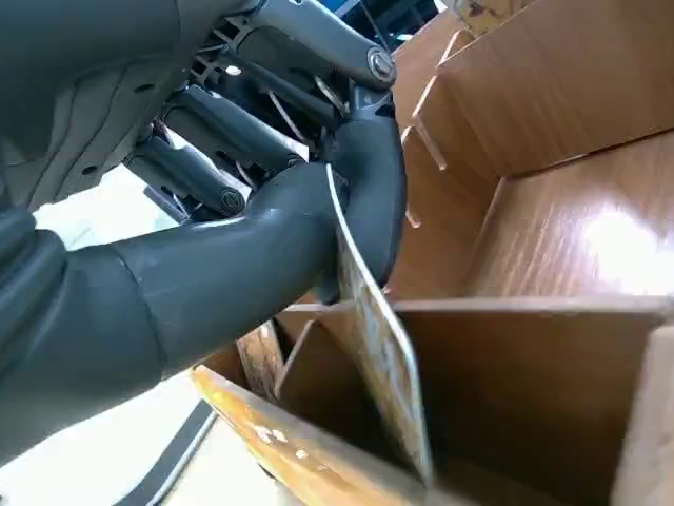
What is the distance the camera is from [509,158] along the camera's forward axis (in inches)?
6.46

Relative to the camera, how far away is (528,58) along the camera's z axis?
0.14 m

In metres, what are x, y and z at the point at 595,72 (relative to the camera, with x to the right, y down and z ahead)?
(0.075, -0.053, 0.130)

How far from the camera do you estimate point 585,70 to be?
0.429ft

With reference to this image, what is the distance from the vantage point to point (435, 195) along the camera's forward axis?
15.4cm

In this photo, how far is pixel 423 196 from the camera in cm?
15.2

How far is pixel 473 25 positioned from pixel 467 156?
42 millimetres

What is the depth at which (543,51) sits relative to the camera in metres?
0.13

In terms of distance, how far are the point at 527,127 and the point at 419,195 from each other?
4.4 centimetres

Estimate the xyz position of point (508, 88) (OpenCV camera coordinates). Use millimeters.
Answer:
(56, -54, 147)

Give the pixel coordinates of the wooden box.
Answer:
(582, 232)

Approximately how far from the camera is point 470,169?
0.16 meters

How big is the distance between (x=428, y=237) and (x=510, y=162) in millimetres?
45

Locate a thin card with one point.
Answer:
[381,354]

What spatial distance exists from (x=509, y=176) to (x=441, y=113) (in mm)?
36

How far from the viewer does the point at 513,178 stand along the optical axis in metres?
0.17
